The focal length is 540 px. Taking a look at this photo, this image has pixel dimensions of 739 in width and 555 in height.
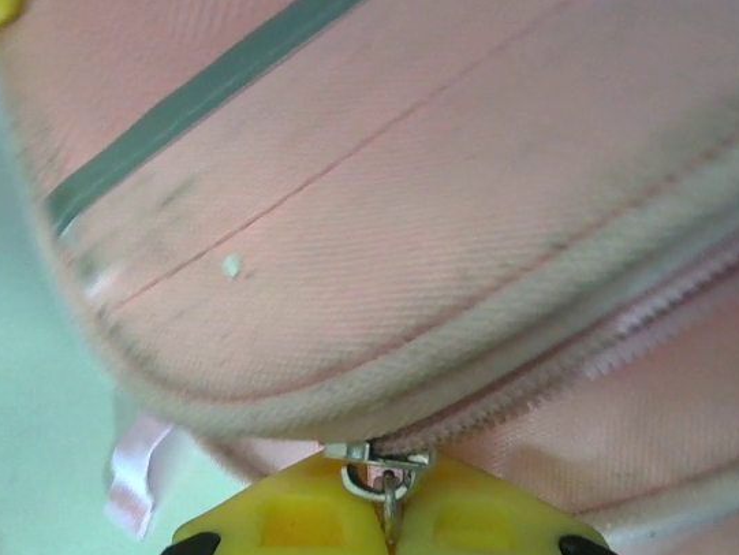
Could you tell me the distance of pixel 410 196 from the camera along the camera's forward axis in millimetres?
69

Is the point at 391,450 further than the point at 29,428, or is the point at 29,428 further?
the point at 29,428

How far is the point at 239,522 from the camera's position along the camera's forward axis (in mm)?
66

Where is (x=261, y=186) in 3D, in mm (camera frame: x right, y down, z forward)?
(-15, -13, 77)

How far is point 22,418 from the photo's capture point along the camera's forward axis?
0.941 feet

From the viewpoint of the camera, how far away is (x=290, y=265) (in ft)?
0.235

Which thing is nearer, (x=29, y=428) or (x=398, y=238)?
(x=398, y=238)

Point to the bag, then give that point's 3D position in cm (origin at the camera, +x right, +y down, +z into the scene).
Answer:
(426, 160), at (0.7, -1.5, 6.9)

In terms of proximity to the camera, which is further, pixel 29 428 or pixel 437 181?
pixel 29 428

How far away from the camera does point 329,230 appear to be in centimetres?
7.1

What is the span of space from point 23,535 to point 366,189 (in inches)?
12.19

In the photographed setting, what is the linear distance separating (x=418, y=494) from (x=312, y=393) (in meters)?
0.023

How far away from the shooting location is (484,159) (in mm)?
66

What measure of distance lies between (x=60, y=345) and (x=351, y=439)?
0.268 meters

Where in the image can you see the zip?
[659, 326]

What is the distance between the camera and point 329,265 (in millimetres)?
70

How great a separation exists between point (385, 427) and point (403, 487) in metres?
0.013

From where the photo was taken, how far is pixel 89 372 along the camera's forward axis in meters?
0.271

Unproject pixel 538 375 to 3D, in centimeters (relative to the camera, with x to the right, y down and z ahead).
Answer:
(2.0, 1.1, 6.1)
